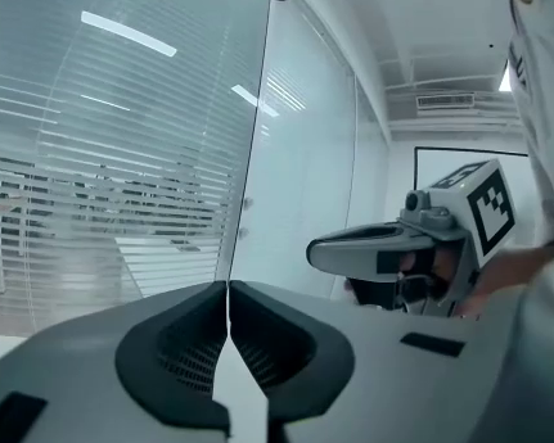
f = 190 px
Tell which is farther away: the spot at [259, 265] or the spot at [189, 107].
the spot at [259, 265]

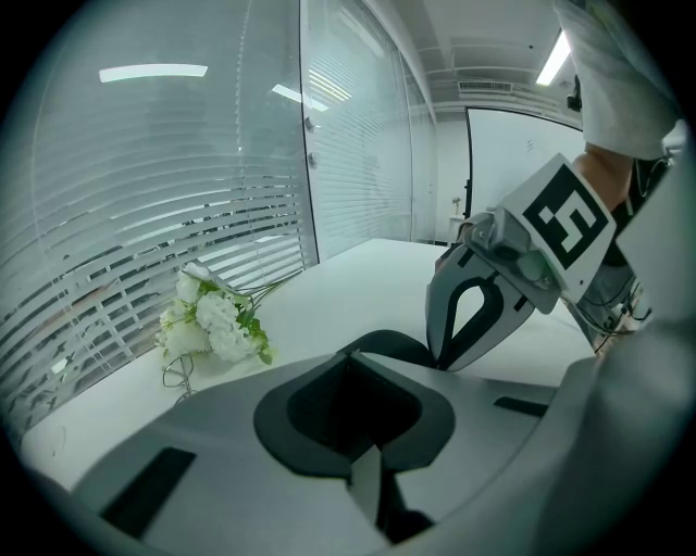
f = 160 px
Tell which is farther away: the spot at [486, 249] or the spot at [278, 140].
the spot at [278, 140]

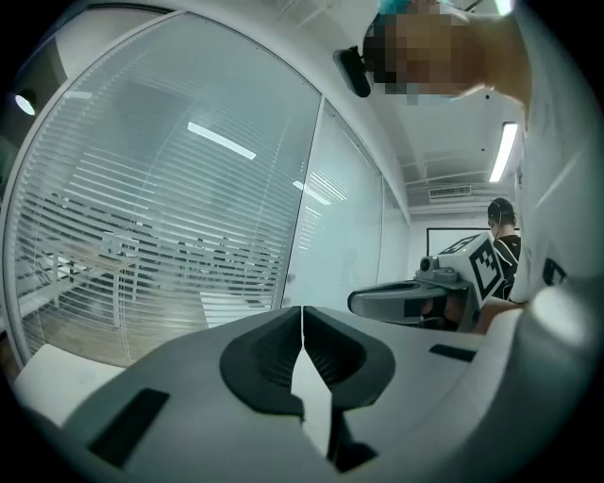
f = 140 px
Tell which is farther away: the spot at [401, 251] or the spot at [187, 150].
the spot at [401, 251]

